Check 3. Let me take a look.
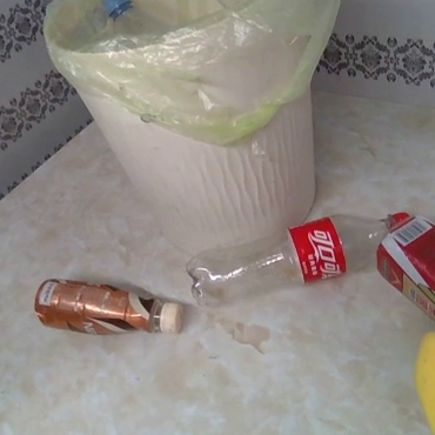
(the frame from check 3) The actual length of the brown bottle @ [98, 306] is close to 16.7 centimetres.
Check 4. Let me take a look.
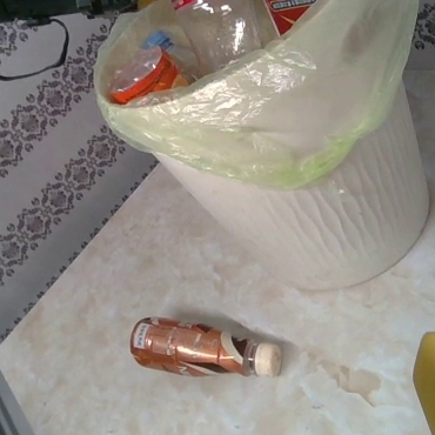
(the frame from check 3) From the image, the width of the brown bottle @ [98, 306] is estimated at 5.2 centimetres.
